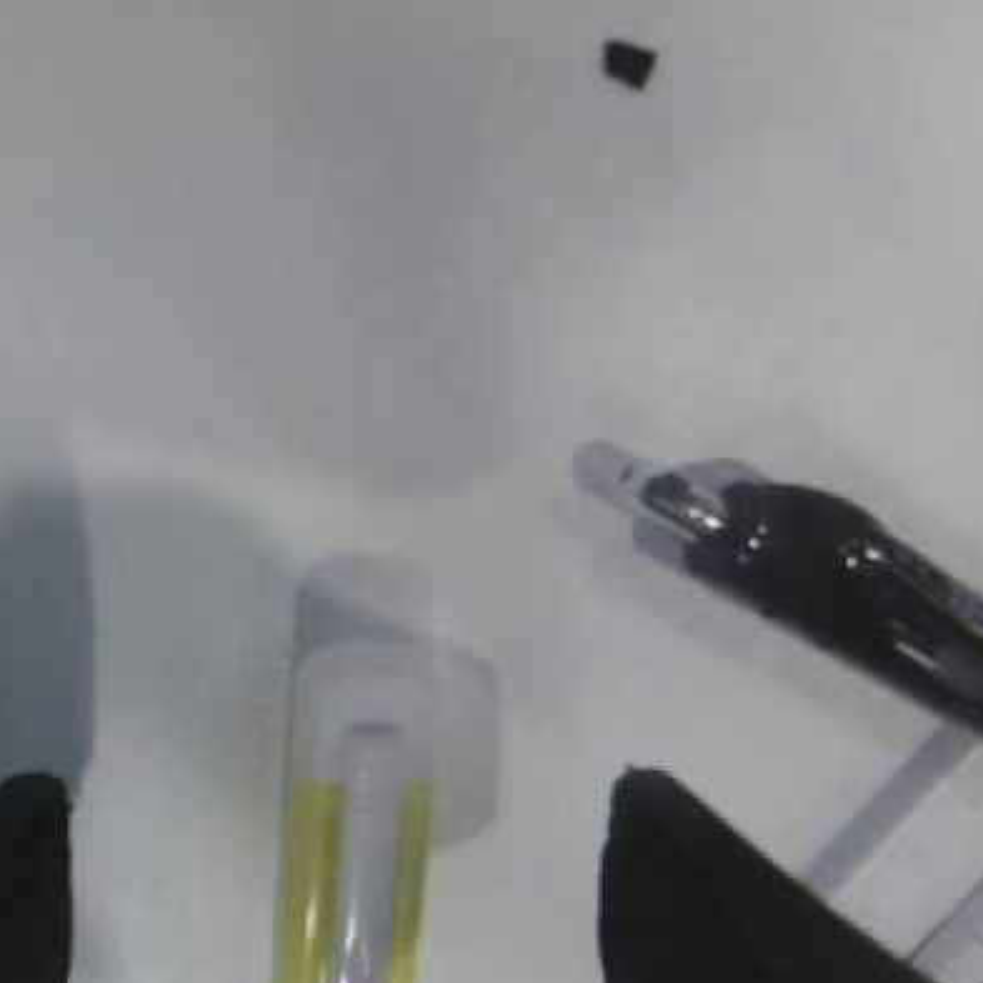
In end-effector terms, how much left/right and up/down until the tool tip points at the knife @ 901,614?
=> 0.058 m to the right and 0.020 m up
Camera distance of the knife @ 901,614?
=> 0.127 m
